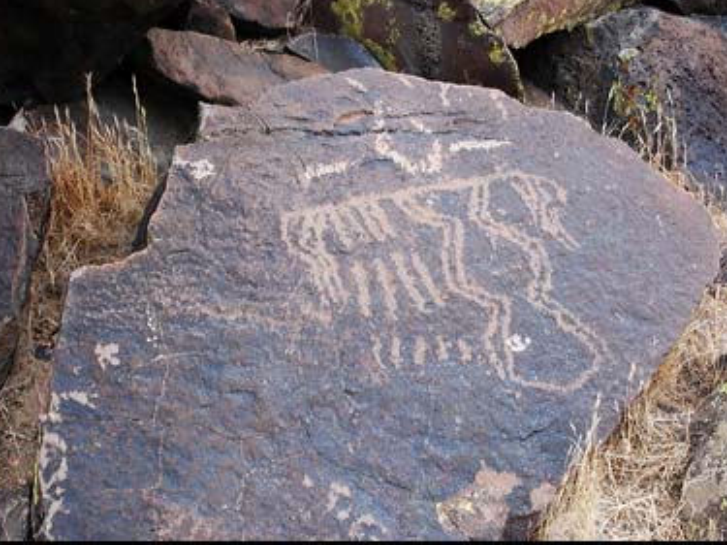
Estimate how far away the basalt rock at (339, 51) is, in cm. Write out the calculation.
Endpoints: (284, 46), (379, 62)
Physical size: about 37.8 cm
Size in the image = sqrt((379 - 284)^2 + (62 - 46)^2) = 96 px
Focal length: about 1170 px
Depth = focal length * physical size / size in the image = 1170 * 37.8 / 96 = 460.7 cm
